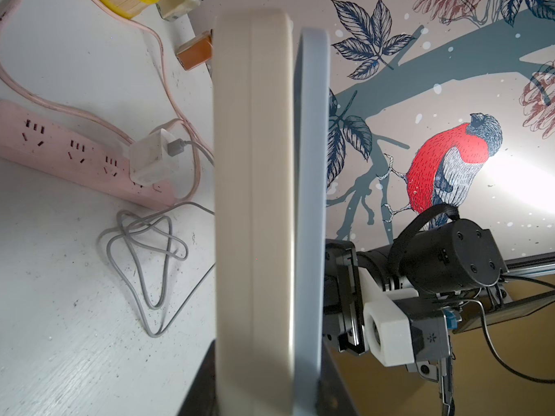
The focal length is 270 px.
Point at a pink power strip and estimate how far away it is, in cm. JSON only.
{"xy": [61, 155], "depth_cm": 28.3}
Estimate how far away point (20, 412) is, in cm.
22.5
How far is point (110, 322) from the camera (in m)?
0.31
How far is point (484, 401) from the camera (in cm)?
90.9
